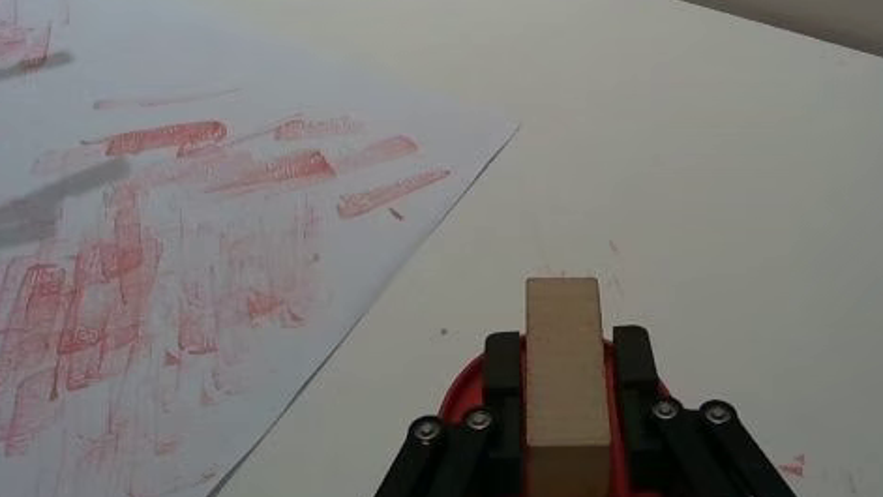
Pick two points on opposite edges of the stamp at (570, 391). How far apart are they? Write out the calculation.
Actual span ~ 1.6 cm
Opposite edges: (525, 391), (606, 391)
Apparent span = 606 - 525 = 81 px
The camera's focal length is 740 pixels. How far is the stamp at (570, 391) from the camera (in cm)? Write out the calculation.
Distance = focal length * actual span / apparent span = 740 * 1.6 / 81 = 14.6 cm
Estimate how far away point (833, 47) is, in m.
0.331
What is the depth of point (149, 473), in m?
0.176
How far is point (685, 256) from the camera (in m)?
0.239
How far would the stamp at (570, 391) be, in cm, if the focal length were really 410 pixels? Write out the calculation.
Distance = focal length * actual span / apparent span = 410 * 1.6 / 81 = 8.1 cm
